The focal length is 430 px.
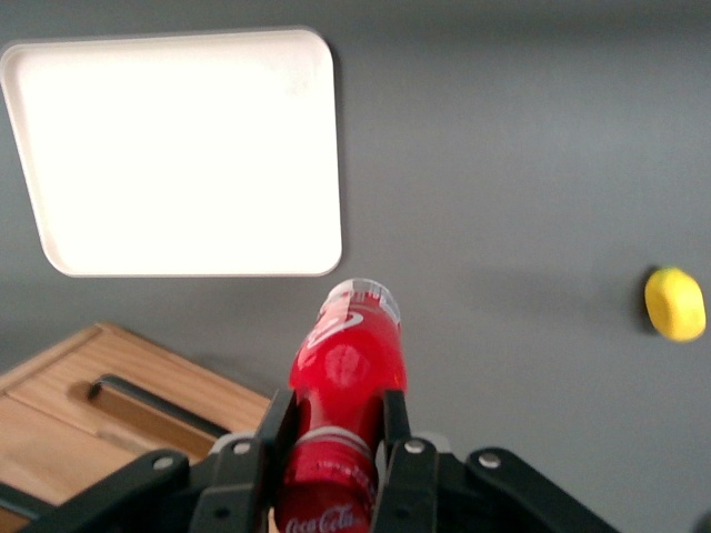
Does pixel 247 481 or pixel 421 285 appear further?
pixel 421 285

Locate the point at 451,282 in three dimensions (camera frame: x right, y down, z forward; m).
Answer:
(0.112, 0.019, 0.529)

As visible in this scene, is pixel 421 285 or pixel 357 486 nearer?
pixel 357 486

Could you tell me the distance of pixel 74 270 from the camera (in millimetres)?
555

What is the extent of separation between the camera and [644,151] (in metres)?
0.470

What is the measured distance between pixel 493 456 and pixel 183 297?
1.734ft

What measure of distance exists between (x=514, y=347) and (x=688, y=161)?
0.286 m

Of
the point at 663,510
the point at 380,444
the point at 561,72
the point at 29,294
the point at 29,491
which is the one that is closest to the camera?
the point at 380,444

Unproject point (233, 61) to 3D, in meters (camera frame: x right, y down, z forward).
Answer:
(-0.139, -0.226, 0.467)

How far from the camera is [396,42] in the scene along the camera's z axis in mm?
453

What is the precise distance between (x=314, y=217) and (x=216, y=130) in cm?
15.0

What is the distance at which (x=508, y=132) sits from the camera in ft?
1.553

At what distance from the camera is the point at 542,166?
1.581ft

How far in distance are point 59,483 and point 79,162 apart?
1.158 feet

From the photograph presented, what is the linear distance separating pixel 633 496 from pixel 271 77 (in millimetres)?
741

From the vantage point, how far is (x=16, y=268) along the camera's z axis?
0.563 metres

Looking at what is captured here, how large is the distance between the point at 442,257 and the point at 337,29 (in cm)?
28.0

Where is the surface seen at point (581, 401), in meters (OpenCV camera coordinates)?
(0.295, 0.179, 0.567)

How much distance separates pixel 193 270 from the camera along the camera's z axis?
21.43 inches

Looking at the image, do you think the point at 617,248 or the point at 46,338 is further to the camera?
the point at 46,338

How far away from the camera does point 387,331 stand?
0.182 metres

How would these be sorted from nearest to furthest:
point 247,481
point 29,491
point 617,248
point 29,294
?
point 247,481 < point 29,491 < point 617,248 < point 29,294

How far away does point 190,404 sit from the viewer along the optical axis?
51.1cm
